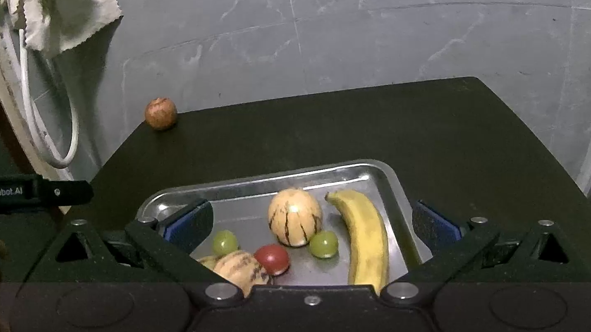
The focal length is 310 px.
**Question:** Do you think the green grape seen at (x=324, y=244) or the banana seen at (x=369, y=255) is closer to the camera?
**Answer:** The banana.

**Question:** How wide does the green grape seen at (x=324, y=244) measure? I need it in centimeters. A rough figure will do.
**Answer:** Approximately 3 cm.

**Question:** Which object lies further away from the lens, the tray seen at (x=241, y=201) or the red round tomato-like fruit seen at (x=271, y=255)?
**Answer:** The tray.

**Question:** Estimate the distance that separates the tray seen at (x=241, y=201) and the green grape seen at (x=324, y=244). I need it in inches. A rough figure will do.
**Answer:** Approximately 5 in.

